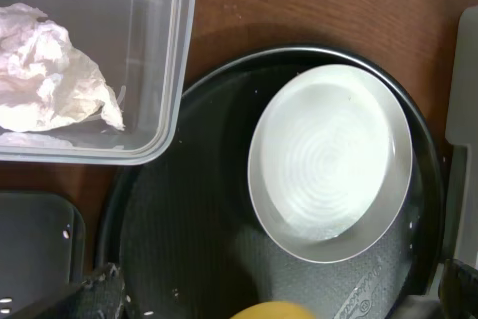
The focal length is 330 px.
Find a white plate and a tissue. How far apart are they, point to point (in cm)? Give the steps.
White plate: at (331, 153), depth ≈ 33.0 cm
Tissue: at (38, 89), depth ≈ 16.7 cm
Offset in the image plane ≈ 17.8 cm
Depth offset = 33.0 - 16.7 = 16.3 cm
Distance = √(offset in the image plane² + depth offset²) = √(17.8² + 16.3²) = 24.1 cm
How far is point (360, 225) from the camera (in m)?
0.35
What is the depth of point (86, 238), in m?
0.24
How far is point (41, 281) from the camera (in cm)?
22.6
